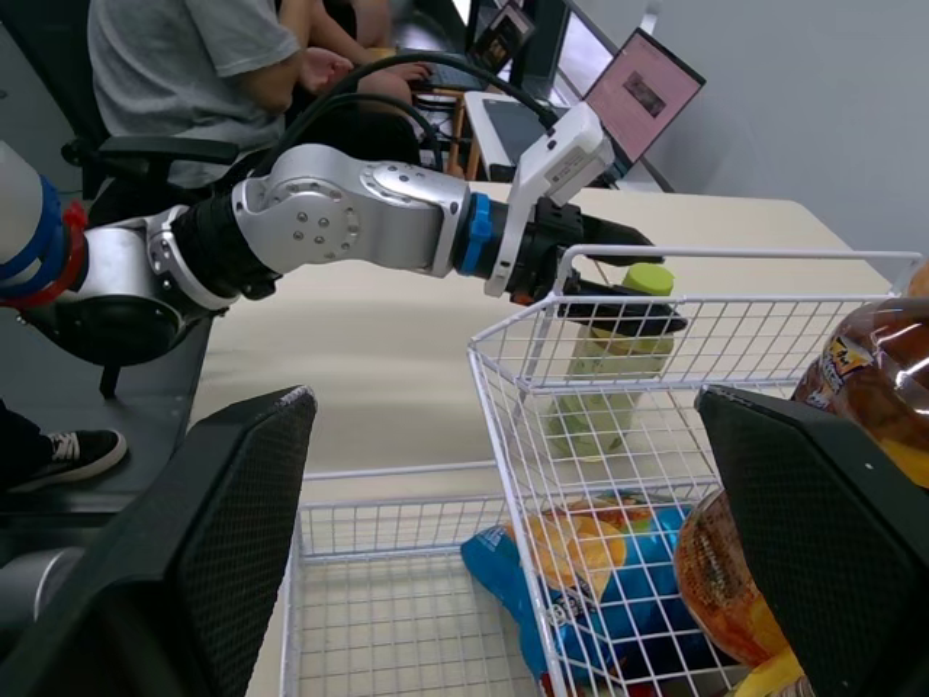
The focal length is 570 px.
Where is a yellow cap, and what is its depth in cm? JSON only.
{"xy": [653, 279], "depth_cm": 35.1}
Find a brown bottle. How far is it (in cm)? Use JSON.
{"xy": [868, 378], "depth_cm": 13.6}
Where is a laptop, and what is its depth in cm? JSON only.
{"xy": [646, 86], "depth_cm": 107.0}
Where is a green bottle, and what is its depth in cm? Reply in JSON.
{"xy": [598, 355], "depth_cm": 35.8}
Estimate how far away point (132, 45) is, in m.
0.925
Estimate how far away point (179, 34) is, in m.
0.933
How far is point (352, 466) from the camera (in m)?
0.399
